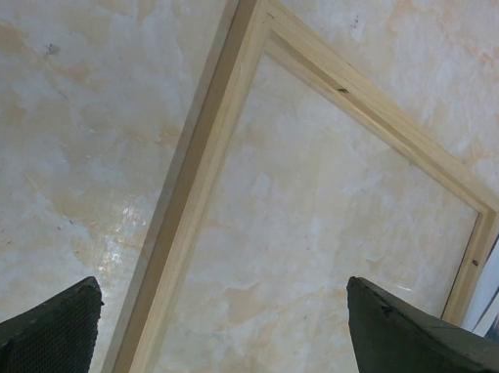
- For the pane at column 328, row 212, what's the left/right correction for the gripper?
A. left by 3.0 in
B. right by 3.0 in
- B
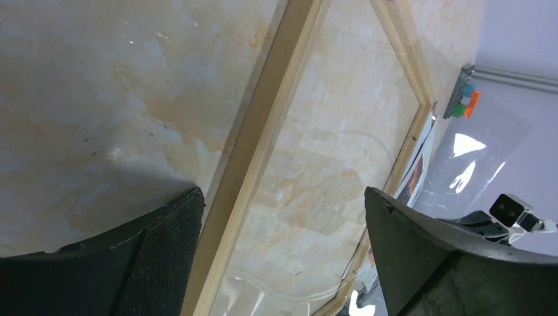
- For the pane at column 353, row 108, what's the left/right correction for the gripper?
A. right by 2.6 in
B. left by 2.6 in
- A
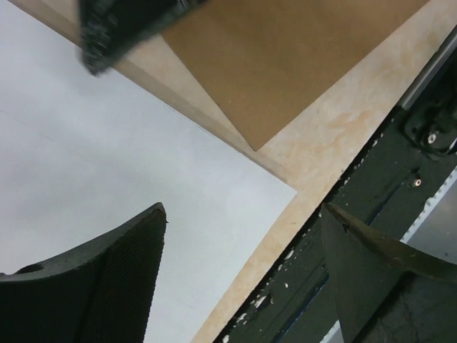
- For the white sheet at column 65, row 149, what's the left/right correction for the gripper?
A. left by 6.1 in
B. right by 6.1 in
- A
